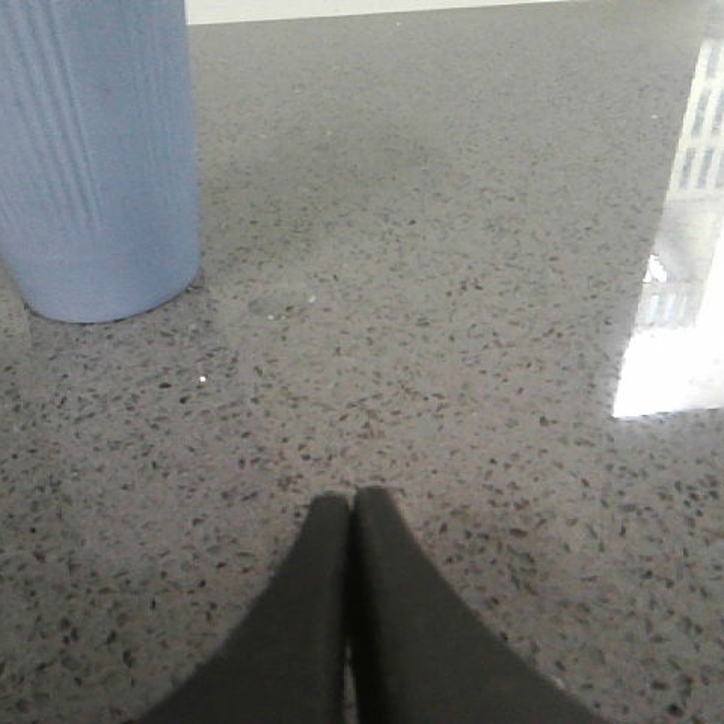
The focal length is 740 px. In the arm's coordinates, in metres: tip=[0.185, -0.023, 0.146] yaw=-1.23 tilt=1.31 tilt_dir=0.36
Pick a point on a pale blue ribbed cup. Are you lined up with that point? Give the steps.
Pale blue ribbed cup: pixel (62, 144)
Spot straight below the gripper: (369, 660)
Error right in the image ≈ -0.069 m
Error up in the image ≈ 0.104 m
Image right, in the arm's axes = (cos(yaw), sin(yaw)) = (cos(-1.23), sin(-1.23)) = (0.334, -0.942)
Image up, in the arm's axes = (-sin(yaw), cos(yaw)) = (0.942, 0.334)
Move = error right × image right + error up × image up = -0.069 × (0.334, -0.942) + 0.104 × (0.942, 0.334) = (0.075, 0.100) m
Target = tip + move = (0.185, -0.023) + (0.075, 0.100) = (0.260, 0.077) m
Distance to move = √(0.075² + 0.100²) = 0.125 m
Lined up (within 0.02 m)? 0.125 ≥ 0.02, so no
